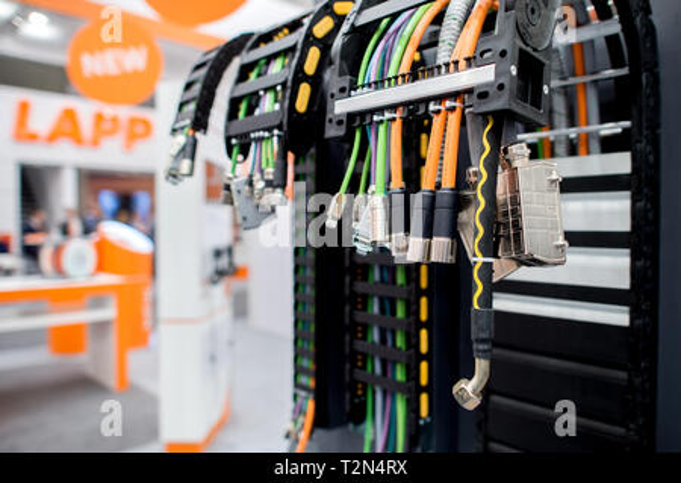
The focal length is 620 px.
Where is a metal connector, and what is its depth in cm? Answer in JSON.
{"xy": [363, 233], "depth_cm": 86.2}
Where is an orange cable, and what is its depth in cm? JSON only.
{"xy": [580, 91], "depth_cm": 111.4}
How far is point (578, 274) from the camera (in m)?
1.110
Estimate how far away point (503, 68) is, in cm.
72.8
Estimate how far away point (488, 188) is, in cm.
75.0
